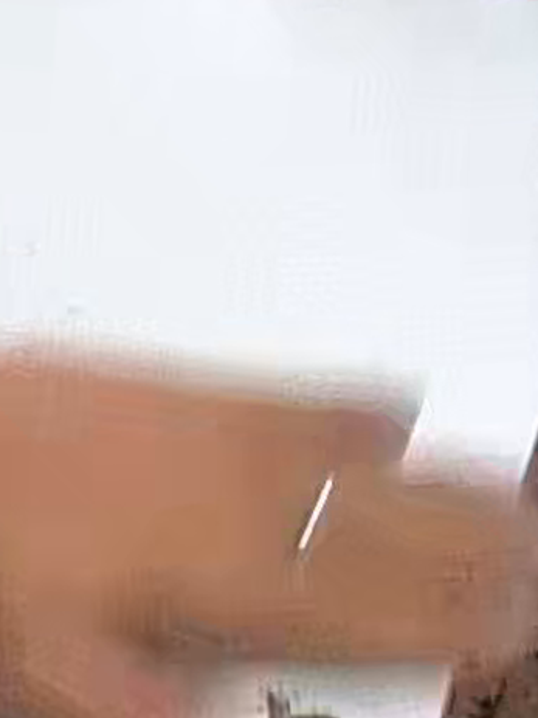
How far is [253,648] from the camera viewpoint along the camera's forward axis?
288mm

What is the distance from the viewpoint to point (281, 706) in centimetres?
28.7

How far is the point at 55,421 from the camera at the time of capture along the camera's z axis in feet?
1.031

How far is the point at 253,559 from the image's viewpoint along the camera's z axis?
0.967 ft

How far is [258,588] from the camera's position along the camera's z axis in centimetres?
29.1

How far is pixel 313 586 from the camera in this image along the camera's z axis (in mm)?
293

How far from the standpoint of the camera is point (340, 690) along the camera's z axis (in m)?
0.289

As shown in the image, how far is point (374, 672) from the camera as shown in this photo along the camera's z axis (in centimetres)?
29.0

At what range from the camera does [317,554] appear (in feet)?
0.976
